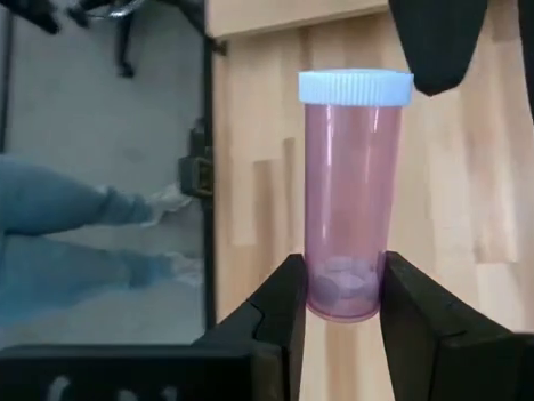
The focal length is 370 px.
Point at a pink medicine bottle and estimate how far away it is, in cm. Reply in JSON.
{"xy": [353, 194], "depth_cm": 8.7}
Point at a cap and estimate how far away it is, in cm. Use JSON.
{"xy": [355, 86], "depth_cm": 7.8}
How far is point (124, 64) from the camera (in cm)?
153.6
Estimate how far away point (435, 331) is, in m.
0.063
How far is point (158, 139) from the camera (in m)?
1.481
